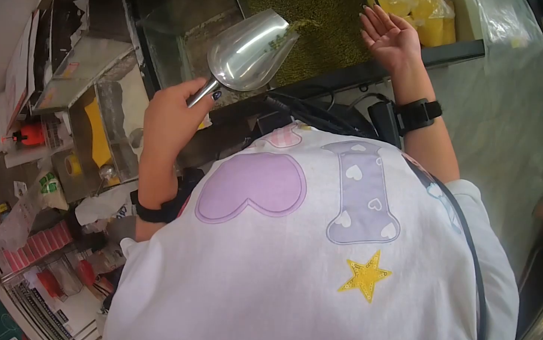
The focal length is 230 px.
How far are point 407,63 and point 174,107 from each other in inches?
12.20

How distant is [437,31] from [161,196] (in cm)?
67.9

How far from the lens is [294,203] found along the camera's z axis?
152mm

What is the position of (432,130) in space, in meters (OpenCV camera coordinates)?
(0.214, -0.047, 0.245)

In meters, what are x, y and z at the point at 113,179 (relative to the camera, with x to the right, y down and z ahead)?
(-0.631, 0.050, 0.764)

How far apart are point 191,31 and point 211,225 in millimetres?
725

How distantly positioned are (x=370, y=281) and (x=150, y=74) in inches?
24.23

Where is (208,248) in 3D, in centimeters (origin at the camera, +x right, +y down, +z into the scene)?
(-4.0, 5.2, 14.3)

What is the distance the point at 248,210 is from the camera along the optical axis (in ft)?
0.498

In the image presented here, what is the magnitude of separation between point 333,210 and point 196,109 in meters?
0.198

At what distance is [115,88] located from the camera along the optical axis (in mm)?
690

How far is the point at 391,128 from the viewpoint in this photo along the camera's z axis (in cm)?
27.9

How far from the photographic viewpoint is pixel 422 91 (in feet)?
0.813

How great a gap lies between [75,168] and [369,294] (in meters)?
1.119

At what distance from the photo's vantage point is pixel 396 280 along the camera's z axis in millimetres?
123

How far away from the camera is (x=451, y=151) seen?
24.4cm

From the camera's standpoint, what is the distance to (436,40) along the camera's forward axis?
1.326 feet

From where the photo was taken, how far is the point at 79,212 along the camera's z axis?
119.8cm
